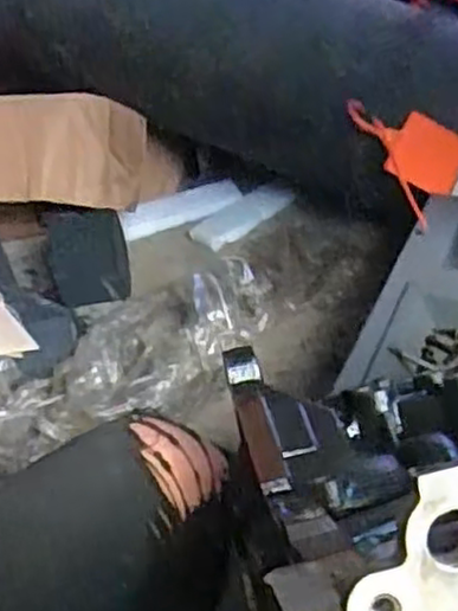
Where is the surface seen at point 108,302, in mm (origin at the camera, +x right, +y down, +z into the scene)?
(-174, -3, 1217)

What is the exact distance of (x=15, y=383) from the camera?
3.465 feet

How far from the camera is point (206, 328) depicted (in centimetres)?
108.2

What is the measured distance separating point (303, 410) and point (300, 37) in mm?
856

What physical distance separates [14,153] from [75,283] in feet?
0.661

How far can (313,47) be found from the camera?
120.3 cm

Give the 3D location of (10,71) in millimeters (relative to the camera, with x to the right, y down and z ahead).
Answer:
(-353, -377, 1396)

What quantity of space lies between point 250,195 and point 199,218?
0.090 metres

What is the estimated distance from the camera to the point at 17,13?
134.0 cm

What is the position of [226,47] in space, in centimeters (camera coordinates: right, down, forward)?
(-0.2, -38.1, 126.2)

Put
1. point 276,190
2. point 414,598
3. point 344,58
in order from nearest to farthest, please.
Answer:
1. point 414,598
2. point 344,58
3. point 276,190

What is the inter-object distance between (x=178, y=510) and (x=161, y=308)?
24.84 inches

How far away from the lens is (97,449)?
0.529 meters

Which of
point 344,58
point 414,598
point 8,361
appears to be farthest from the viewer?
point 344,58

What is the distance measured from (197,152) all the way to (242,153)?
7.8 centimetres

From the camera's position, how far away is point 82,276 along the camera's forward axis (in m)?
1.246

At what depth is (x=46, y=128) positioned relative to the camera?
1.217 m

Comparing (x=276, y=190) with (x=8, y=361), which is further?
(x=276, y=190)

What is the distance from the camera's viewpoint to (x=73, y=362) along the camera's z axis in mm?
1059

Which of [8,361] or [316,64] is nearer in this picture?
[8,361]

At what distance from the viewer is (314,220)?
4.236 ft

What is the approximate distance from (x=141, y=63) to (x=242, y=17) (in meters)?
0.186

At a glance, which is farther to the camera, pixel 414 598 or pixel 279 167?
pixel 279 167
